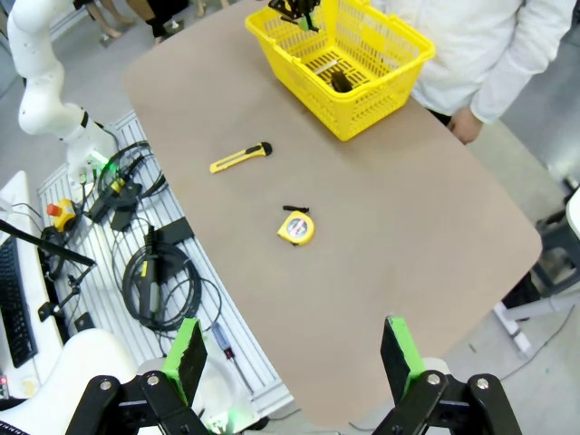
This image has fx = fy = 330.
the surface at column 524, row 253 vs the basket seen at column 340, row 54 nearer	The surface at column 524, row 253
camera range to the knife seen at column 240, row 159	0.71 meters
the surface at column 430, row 33 z distance from camera	0.58 meters
more distant of the surface at column 211, row 254 / the surface at column 490, row 148	The surface at column 490, row 148
distance camera to the surface at column 154, row 236	0.82 meters
proximity winner the surface at column 450, row 304 vs the surface at column 218, row 314	The surface at column 450, row 304
